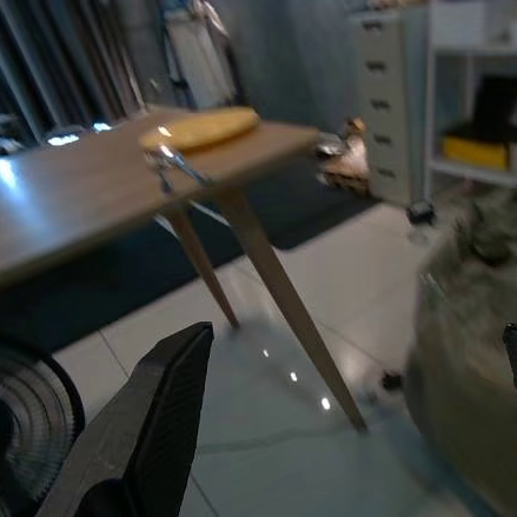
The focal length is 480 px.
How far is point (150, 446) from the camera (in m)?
0.073
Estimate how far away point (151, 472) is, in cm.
7.2
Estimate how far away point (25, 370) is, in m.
0.743
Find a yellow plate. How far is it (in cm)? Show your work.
Location: (200, 130)
Edges: (144, 148), (254, 112)
Size in pixels = √((254 − 144)² + (148 − 112)²) = 116 px
Physical size ≈ 20.6 cm
Depth = focal length × physical size / size in pixels = 480 × 20.6 / 116 = 85.2 cm
